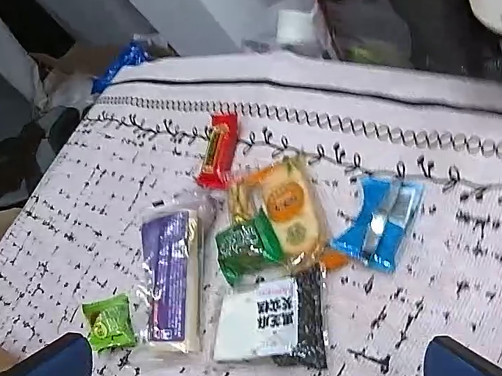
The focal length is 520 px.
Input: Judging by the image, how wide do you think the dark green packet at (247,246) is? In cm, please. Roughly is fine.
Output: 4 cm.
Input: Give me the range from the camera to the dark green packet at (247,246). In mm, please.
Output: 355 mm.
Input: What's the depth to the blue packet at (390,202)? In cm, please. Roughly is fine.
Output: 33 cm.
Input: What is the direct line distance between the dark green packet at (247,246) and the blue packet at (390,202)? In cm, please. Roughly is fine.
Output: 10 cm.
